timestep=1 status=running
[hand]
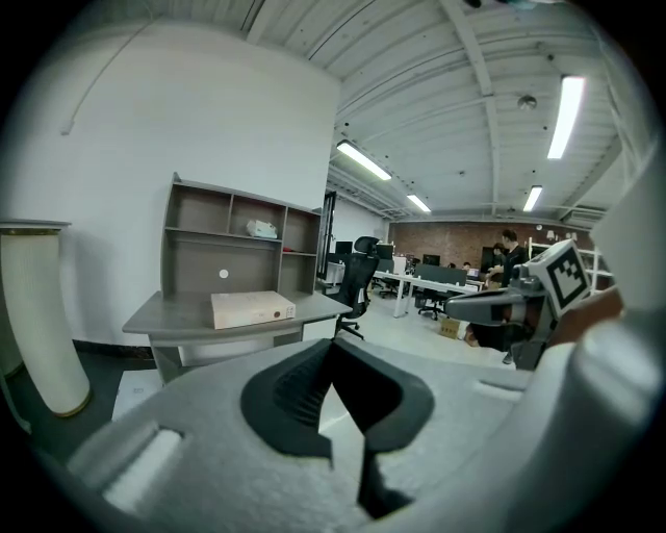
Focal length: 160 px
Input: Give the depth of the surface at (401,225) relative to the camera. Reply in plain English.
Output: From the lens, the surface at (401,225) is about 539cm away.
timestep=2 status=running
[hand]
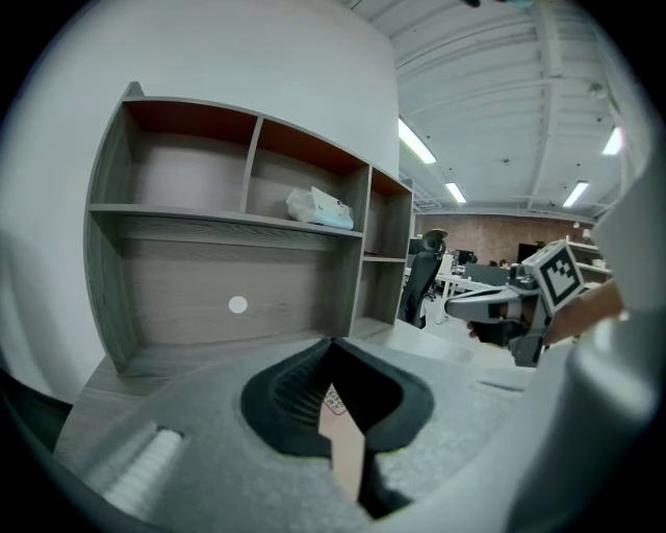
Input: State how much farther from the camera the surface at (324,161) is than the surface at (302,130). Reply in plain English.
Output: The front-to-back separation from the surface at (302,130) back to the surface at (324,161) is 13cm.
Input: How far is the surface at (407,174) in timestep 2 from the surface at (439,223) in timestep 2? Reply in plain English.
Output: The surface at (439,223) in timestep 2 lies at a distance from the surface at (407,174) in timestep 2 of about 231cm.
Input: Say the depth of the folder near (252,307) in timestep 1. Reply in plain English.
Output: Relative to the camera, the folder near (252,307) in timestep 1 sits at a depth of 56cm.
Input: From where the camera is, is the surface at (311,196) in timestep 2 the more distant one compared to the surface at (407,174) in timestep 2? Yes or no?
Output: No
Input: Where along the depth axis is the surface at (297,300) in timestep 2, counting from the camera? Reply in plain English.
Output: The surface at (297,300) in timestep 2 has a depth from the camera of 49cm.
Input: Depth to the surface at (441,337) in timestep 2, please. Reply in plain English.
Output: The z-distance from the camera to the surface at (441,337) in timestep 2 is 173cm.
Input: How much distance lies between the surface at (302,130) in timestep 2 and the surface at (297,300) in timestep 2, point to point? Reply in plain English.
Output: The distance from the surface at (302,130) in timestep 2 to the surface at (297,300) in timestep 2 is 46cm.
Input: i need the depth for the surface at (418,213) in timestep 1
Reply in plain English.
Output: The scene depth at the surface at (418,213) in timestep 1 is 484cm.
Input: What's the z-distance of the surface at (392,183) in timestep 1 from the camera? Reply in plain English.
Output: The surface at (392,183) in timestep 1 has a depth from the camera of 318cm.
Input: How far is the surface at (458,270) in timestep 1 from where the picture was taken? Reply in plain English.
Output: The distance from the camera to the surface at (458,270) in timestep 1 is 193cm.
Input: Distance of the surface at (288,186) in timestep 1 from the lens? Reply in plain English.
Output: Relative to the camera, the surface at (288,186) in timestep 1 sits at a depth of 99cm.
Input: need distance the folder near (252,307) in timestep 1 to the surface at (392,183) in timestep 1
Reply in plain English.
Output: The surface at (392,183) in timestep 1 lies at a distance from the folder near (252,307) in timestep 1 of about 368cm.
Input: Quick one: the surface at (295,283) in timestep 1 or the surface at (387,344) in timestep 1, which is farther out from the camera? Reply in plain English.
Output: Checking the surface at (387,344) in timestep 1 against the surface at (295,283) in timestep 1, the farther from the camera turns out to be the surface at (387,344) in timestep 1.
